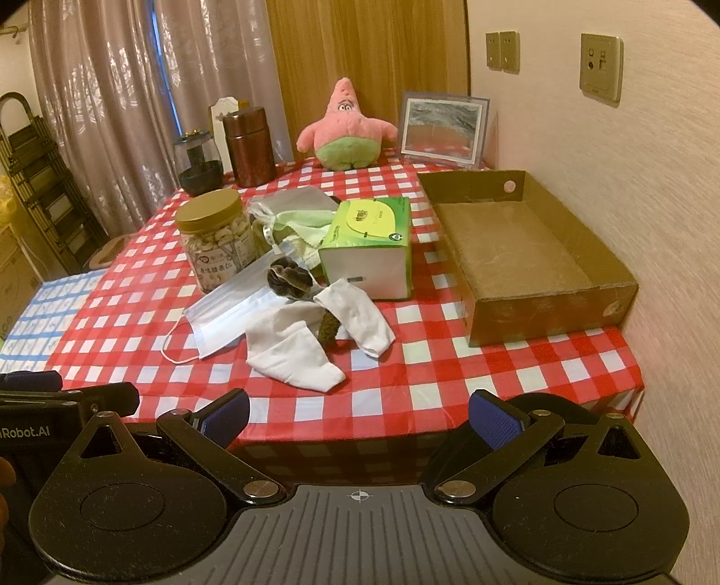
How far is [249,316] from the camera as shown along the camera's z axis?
41.0 cm

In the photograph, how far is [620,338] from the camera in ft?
1.030

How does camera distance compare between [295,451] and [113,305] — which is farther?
[113,305]

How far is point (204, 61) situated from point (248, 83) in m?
0.295

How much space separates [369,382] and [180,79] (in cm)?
190.8

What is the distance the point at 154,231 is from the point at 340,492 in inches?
31.57

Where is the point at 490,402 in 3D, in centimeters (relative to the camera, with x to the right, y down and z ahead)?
(5.0, 3.5, 11.8)

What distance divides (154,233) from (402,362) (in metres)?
0.649

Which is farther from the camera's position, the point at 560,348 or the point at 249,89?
the point at 249,89

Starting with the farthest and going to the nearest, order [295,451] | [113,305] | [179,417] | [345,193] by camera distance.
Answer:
[345,193]
[113,305]
[295,451]
[179,417]

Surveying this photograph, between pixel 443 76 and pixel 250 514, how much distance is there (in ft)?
3.190

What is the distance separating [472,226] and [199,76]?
5.639 ft

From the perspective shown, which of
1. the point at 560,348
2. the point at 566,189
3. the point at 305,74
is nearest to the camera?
the point at 560,348

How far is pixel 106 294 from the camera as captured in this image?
1.672 ft

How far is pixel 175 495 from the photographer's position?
5.3cm

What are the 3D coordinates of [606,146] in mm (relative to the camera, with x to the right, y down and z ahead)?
(308, -203, 296)

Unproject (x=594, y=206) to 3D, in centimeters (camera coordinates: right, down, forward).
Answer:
(31.7, -14.0, 35.6)

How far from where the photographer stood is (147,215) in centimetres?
186.6

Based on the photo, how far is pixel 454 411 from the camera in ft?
0.948

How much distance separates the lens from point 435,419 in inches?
11.24

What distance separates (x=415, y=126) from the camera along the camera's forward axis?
717mm

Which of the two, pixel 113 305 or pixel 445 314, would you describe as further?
pixel 113 305

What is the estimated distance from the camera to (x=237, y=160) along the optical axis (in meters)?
0.740
